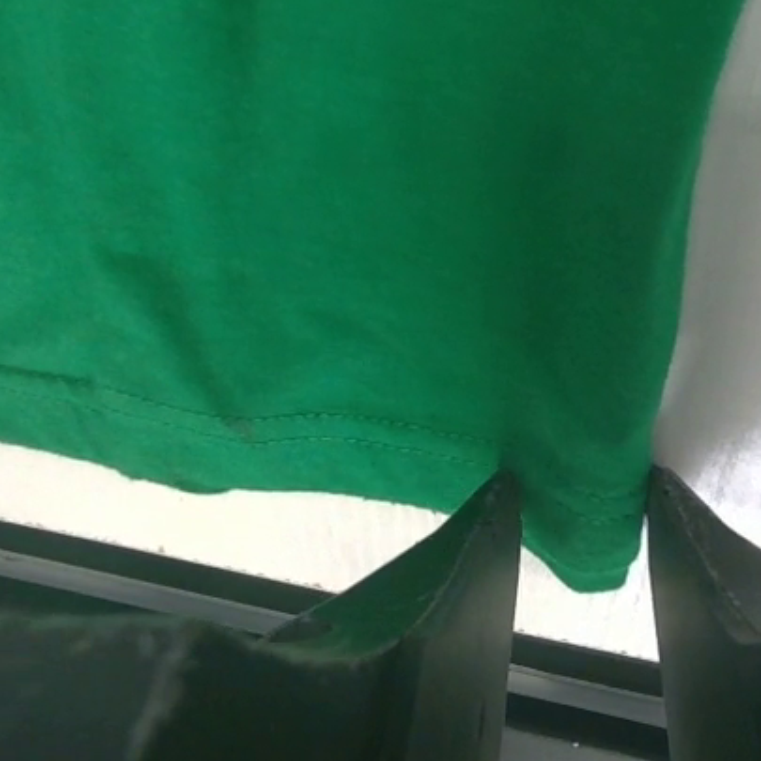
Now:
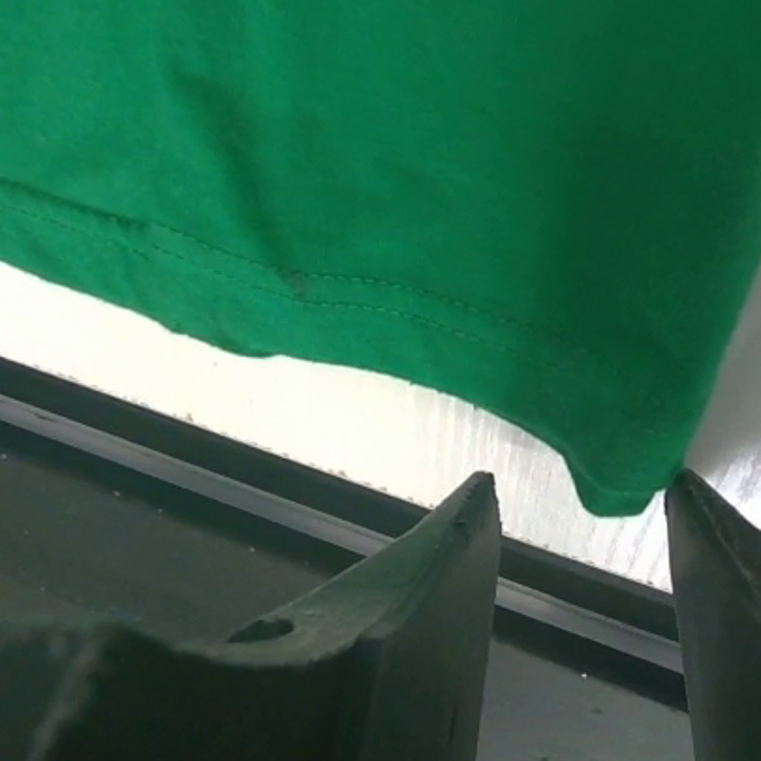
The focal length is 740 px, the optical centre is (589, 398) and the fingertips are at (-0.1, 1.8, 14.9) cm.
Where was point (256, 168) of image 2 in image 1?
[191, 327]
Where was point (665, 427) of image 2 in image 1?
[610, 516]
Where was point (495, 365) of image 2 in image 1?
[443, 473]
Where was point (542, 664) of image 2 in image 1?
[540, 740]
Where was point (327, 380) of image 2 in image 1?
[285, 504]
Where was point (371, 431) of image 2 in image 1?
[339, 543]
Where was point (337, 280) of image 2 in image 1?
[280, 420]
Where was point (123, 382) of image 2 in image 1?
[89, 523]
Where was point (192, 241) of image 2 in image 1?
[138, 400]
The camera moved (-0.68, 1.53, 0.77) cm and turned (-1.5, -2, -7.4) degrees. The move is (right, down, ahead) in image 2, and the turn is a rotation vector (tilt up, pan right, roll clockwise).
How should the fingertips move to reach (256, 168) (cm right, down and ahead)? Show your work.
Match in image 1: (191, 327)
Lens distortion: small
With the camera's turn undone = (191, 327) rotated by (1.5, 2, 7.4) degrees = (236, 260)
Disparity in y = 260 - 168 = 92 px
Pixels from centre = 260 - 398 = -138 px
Depth = (focal length * move down - pixels from centre * move ahead) / disparity = (740 * 1.53 - (-138) * 0.77) / 92 = (1132.2 - (-106.26)) / 92 = 1238.46 / 92 = 13.5 cm
Right of the camera = (x - centre x) * depth / focal length = (256 - 589) * 13.5 / 740 = -6.1 cm
Down from the camera = (y - centre y) * depth / focal length = (168 - 398) * 13.5 / 740 = -4.2 cm
Offset = (right, down, depth) - fingertips = (-6.1, -4.2, 13.5) - (-0.1, 1.8, 14.9) = (-6.0, -6.0, -1.4) cm
If I closed now, would that point be between the fingertips? no
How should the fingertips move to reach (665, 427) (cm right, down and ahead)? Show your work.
Match in image 1: (610, 516)
Lens distortion: small
With the camera's turn undone = (610, 516) rotated by (1.5, 2, 7.4) degrees = (622, 500)
Disparity in y = 500 - 427 = 73 px
Pixels from centre = 500 - 398 = 102 px
Depth = (focal length * move down - pixels from centre * move ahead) / disparity = (740 * 1.53 - 102 * 0.77) / 73 = (1132.2 - 78.54) / 73 = 1053.66 / 73 = 14.4 cm
Right of the camera = (x - centre x) * depth / focal length = (665 - 589) * 14.4 / 740 = 1.5 cm
Down from the camera = (y - centre y) * depth / focal length = (427 - 398) * 14.4 / 740 = 0.6 cm
Offset = (right, down, depth) - fingertips = (1.5, 0.6, 14.4) - (-0.1, 1.8, 14.9) = (1.6, -1.2, -0.5) cm
If I closed now, would that point be between the fingertips? maybe
